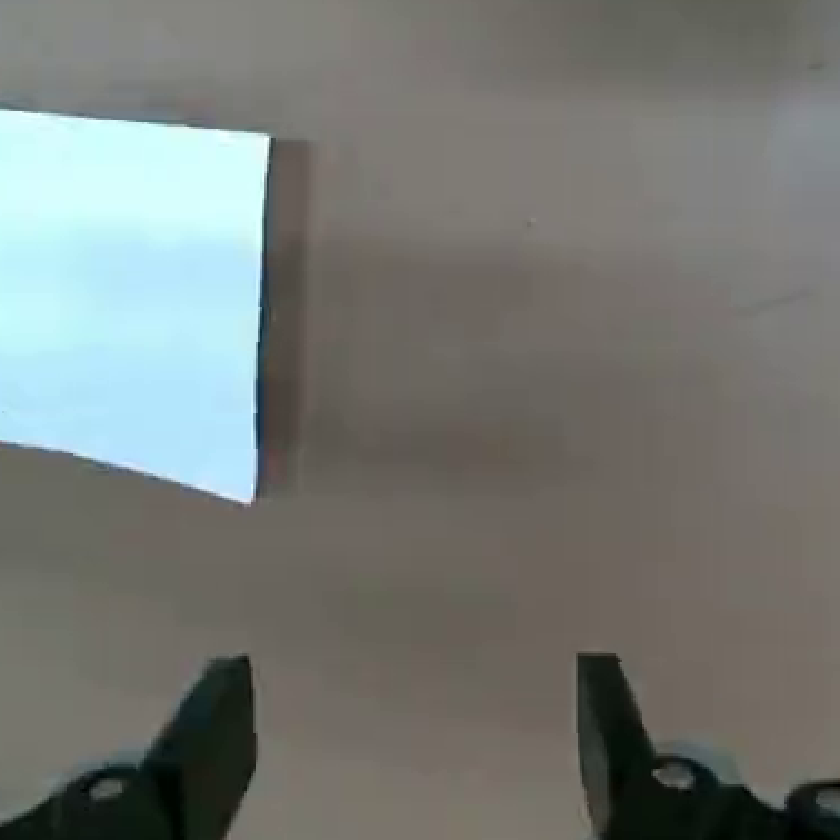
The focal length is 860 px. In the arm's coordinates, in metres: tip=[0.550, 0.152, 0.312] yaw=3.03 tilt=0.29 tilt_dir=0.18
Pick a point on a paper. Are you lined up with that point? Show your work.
Paper: pixel (61, 267)
Spot straight below the gripper: (612, 375)
Offset right in the image ~ -0.330 m
Offset up in the image ~ 0.051 m
Image right, in the arm's axes = (cos(yaw), sin(yaw)) = (cos(3.03), sin(3.03)) = (-0.994, 0.111)
Image up, in the arm's axes = (-sin(yaw), cos(yaw)) = (-0.111, -0.994)
Move = offset right * image right + offset up * image up = -0.330 * (-0.994, 0.111) + 0.051 * (-0.111, -0.994) = (0.322, -0.087) m
Target = tip + move = (0.550, 0.152) + (0.322, -0.087) = (0.872, 0.065) m
Length of the move = sqrt(0.322**2 + (-0.087)**2) = 0.334 m
Lined up (within 0.02 m)? 0.334 >= 0.02, so no
